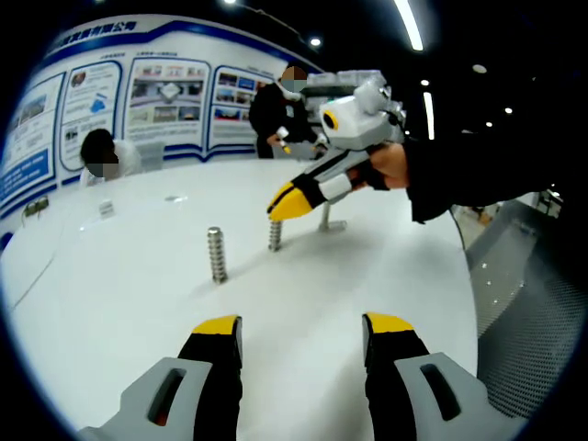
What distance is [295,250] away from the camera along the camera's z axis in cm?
26.0

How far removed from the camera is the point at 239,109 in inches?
81.86

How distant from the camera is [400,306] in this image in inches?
6.76

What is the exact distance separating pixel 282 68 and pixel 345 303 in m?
3.225

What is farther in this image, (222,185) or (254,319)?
(222,185)

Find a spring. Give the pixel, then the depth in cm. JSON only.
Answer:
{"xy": [274, 235], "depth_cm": 24.5}

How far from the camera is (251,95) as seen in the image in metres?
2.100

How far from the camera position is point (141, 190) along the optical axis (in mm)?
450

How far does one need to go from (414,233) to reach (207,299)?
38.4cm

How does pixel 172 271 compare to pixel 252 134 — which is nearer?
pixel 172 271

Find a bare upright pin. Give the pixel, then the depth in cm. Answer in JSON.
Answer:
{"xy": [323, 218], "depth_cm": 32.2}

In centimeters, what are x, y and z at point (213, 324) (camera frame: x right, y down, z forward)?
(-4.3, 5.0, 8.3)

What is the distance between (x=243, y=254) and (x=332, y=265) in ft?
0.365

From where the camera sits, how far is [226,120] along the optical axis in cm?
202.6

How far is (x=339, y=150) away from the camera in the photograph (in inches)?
9.56

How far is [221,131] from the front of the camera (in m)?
2.046

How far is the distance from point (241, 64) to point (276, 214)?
2636 millimetres

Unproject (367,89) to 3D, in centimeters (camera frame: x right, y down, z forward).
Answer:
(7.7, -15.0, 16.6)

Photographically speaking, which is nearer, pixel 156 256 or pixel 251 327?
pixel 251 327
